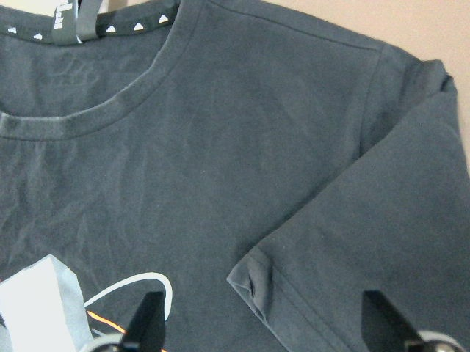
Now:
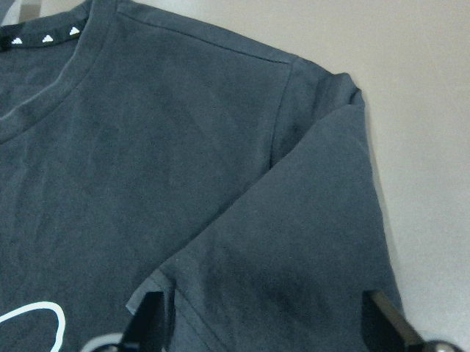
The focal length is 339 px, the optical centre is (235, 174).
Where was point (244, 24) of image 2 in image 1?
[326, 10]
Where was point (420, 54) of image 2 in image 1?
out of view
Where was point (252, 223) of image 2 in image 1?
[346, 207]
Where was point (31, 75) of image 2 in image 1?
[125, 63]
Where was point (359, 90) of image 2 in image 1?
[451, 77]
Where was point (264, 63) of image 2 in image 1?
[351, 50]
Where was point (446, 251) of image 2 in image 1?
out of view
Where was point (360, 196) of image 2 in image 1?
[456, 184]
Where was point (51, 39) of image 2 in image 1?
[141, 27]
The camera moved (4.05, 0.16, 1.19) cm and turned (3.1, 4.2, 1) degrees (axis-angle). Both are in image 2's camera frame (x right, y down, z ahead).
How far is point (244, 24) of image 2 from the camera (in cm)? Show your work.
In image 1: (326, 10)
Lens distortion: small
With the camera's turn undone = (326, 10) rotated by (-3.1, -4.2, -1) degrees = (295, 33)
Disparity in x = 295 - 244 = 51 px
Pixels from centre = 295 - 235 = 60 px
Depth = (focal length * move right - pixels from centre * move ahead) / disparity = (339 * 4.05 - 60 * 1.19) / 51 = (1372.95 - 71.4) / 51 = 1301.55 / 51 = 25.5 cm
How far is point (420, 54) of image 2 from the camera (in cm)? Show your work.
In image 1: out of view, so can't triangulate
Depth by eye ≈ 23.5 cm
